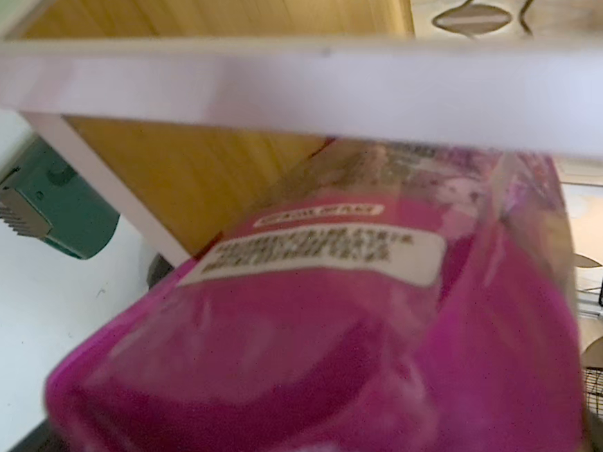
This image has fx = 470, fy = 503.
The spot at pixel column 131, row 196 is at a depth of 9.5 cm.
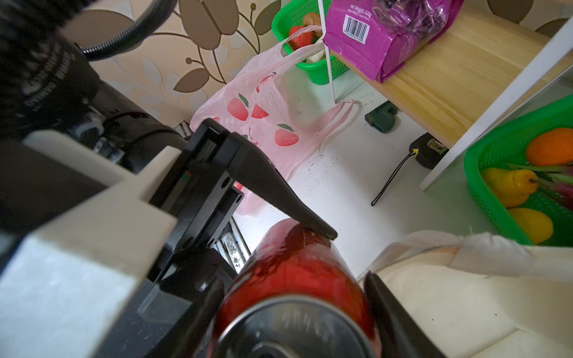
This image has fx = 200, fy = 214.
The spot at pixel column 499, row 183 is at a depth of 31.4 cm.
